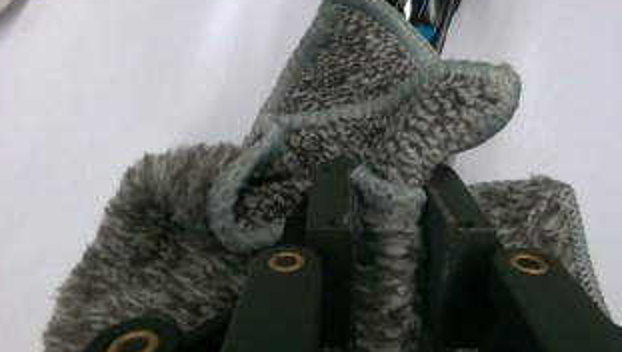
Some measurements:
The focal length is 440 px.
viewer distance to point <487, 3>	20.7 centimeters.
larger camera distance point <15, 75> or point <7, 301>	Point <15, 75>.
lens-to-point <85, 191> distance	19.0 centimeters.
